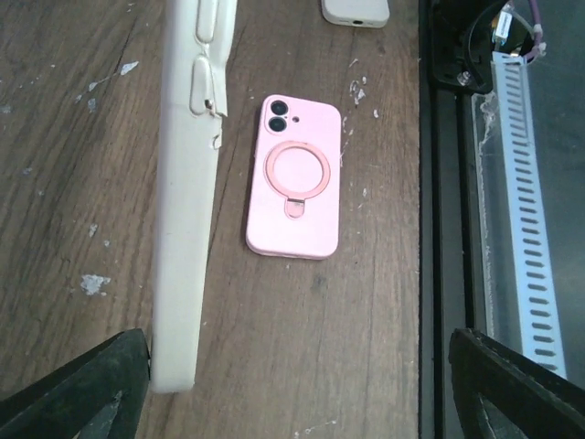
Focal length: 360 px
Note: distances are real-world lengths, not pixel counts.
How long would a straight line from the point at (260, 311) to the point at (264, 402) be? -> roughly 65 millimeters
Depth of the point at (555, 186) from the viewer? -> About 364 millimeters from the camera.
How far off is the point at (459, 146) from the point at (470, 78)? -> I get 83 millimeters.
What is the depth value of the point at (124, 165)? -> That's 302 millimeters.
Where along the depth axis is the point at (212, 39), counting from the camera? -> I'd say 80 millimeters.
